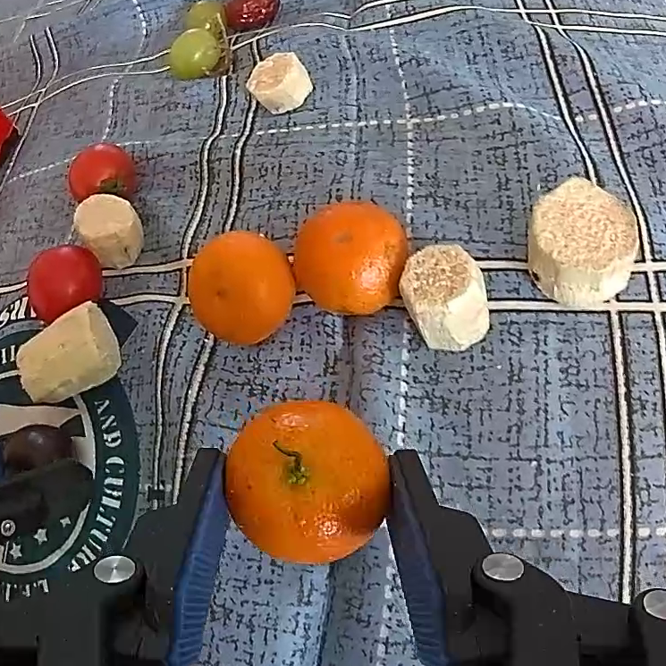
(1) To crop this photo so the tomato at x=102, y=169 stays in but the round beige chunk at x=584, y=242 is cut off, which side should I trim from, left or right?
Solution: right
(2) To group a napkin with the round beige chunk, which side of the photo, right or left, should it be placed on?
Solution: right
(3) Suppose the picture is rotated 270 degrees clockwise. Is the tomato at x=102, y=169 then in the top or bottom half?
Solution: bottom
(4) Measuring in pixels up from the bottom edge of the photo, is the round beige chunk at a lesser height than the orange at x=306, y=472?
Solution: no
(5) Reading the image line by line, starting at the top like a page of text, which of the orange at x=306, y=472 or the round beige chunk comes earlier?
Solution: the round beige chunk
